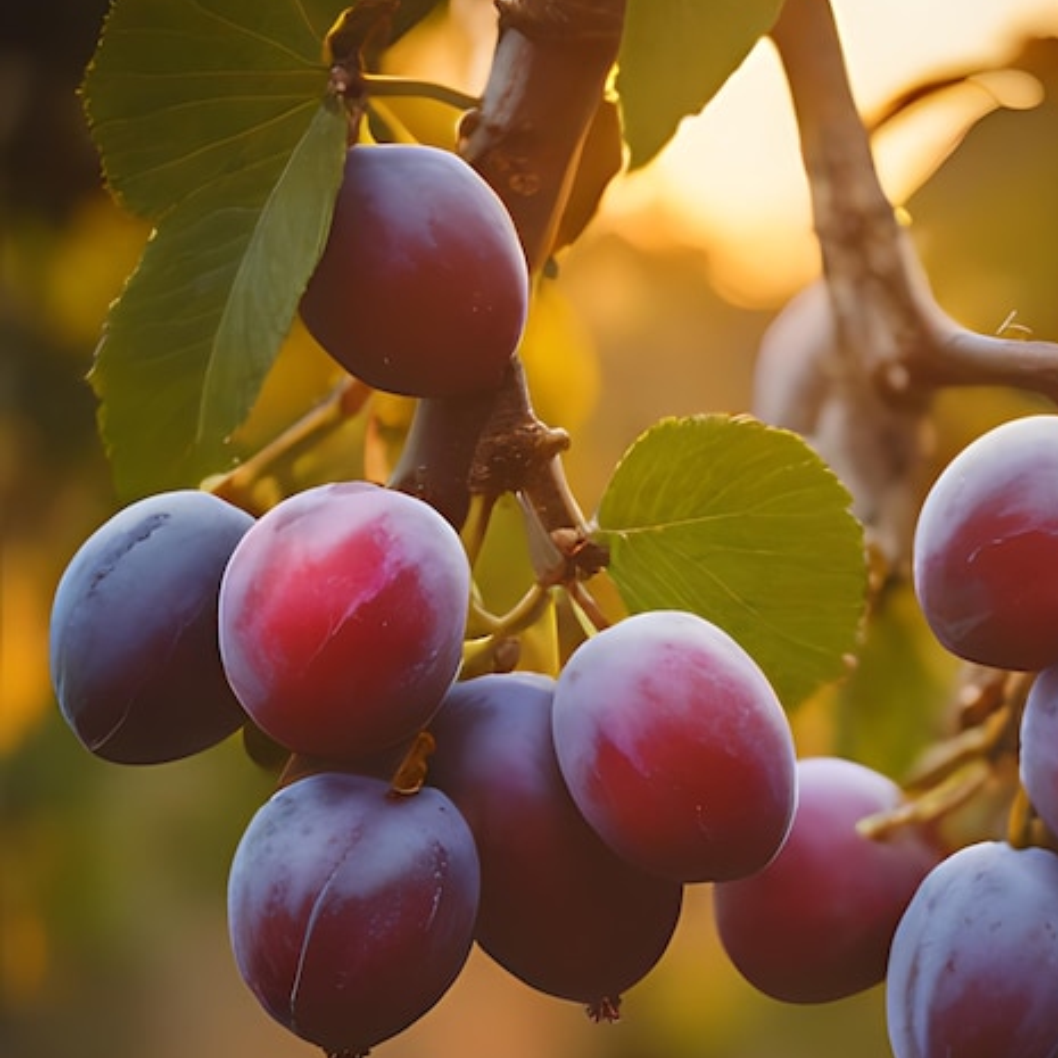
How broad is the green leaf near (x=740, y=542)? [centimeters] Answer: 4.5 centimetres
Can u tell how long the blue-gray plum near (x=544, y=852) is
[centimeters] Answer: 5.2 centimetres
